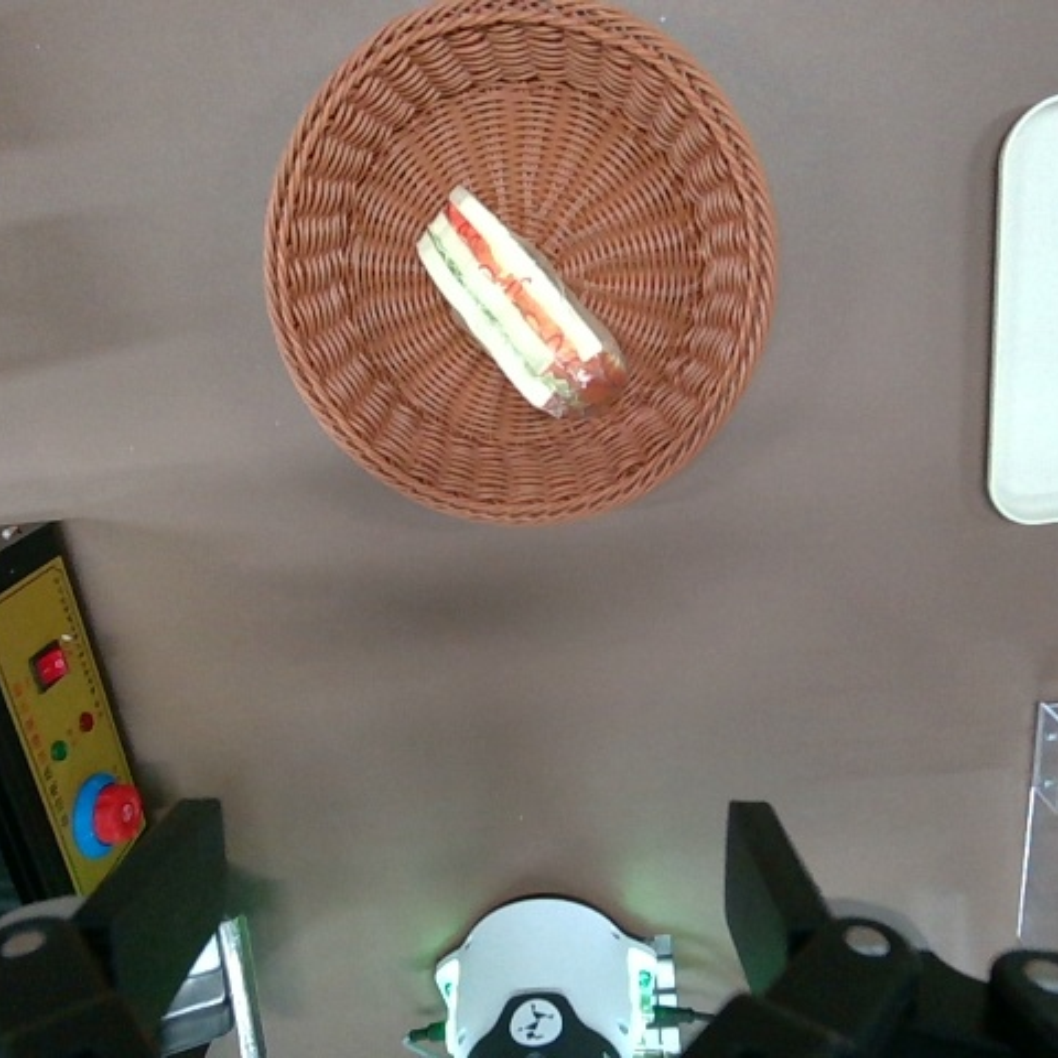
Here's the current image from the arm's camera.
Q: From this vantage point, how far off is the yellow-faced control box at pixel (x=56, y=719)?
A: About 0.568 m.
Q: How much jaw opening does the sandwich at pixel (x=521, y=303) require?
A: I'd say 0.052 m.
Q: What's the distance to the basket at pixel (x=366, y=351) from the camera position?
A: I'd say 0.545 m.
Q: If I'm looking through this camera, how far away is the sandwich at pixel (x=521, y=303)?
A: 0.452 m or so.
